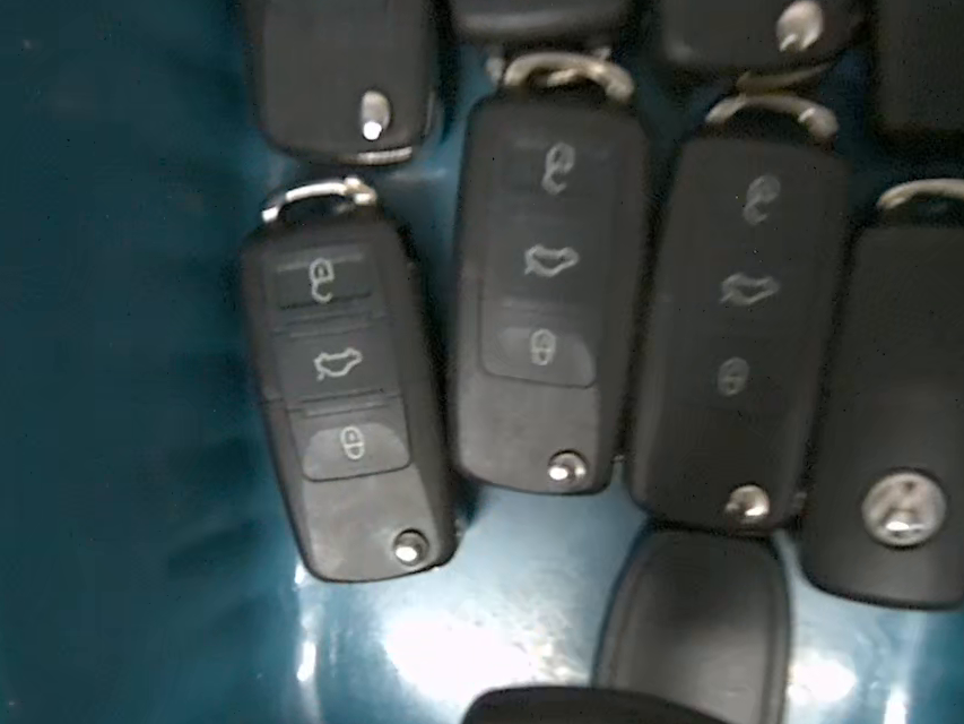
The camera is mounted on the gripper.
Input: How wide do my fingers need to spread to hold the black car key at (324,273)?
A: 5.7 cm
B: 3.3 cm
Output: B
